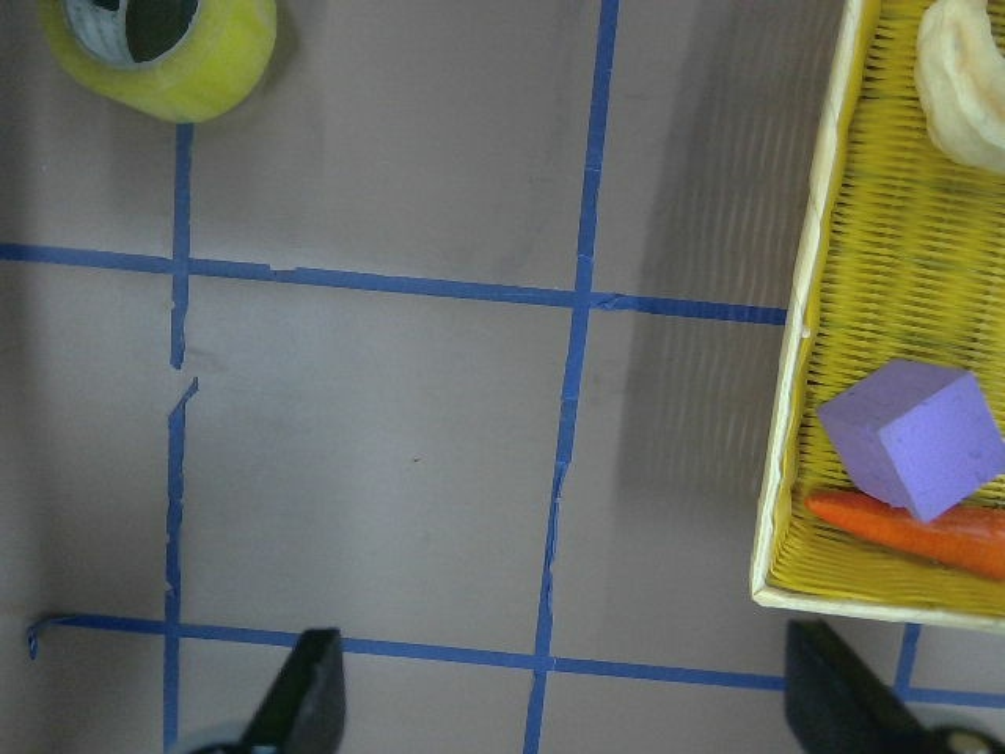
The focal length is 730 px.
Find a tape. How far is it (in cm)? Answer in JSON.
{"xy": [179, 62], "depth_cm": 37.1}
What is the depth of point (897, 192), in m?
0.42
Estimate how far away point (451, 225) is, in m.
0.43
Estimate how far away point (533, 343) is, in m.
0.45
